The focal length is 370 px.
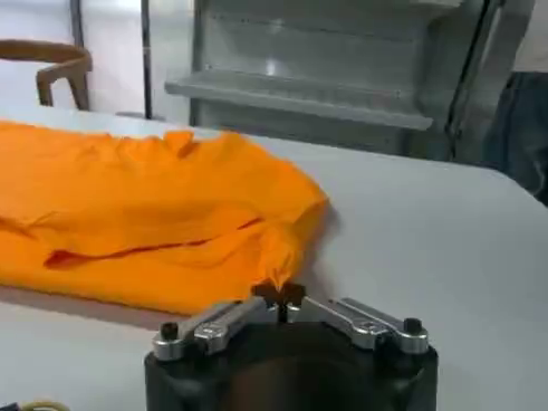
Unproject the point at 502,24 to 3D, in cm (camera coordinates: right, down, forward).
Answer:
(61.5, -48.7, 100.0)

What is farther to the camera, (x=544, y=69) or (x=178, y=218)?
(x=544, y=69)

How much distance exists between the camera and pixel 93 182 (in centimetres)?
34.8

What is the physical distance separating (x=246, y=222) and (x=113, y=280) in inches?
4.45

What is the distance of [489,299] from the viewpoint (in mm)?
270

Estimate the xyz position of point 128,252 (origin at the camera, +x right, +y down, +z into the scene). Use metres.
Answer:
(-0.107, 0.035, 0.269)

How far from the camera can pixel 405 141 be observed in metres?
1.538

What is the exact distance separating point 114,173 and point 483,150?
1.076 m

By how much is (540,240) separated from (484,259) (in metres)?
0.095

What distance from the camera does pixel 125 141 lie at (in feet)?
1.488

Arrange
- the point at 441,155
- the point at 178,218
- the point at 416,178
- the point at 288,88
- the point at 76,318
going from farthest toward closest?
1. the point at 288,88
2. the point at 441,155
3. the point at 416,178
4. the point at 178,218
5. the point at 76,318

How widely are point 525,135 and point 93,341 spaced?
1.123 metres

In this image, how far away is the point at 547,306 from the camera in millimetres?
270

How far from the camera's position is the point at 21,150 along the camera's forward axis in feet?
1.327

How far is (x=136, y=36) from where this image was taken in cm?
179.9

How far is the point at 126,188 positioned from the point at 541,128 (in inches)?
41.40

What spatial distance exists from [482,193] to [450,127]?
71.1 centimetres

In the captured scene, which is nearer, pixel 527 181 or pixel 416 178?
pixel 416 178

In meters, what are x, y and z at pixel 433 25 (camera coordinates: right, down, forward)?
(0.590, -0.665, 1.375)

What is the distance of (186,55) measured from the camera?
1582 millimetres

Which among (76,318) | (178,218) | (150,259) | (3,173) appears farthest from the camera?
(3,173)

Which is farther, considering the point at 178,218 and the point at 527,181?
the point at 527,181

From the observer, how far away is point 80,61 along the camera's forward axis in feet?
4.955
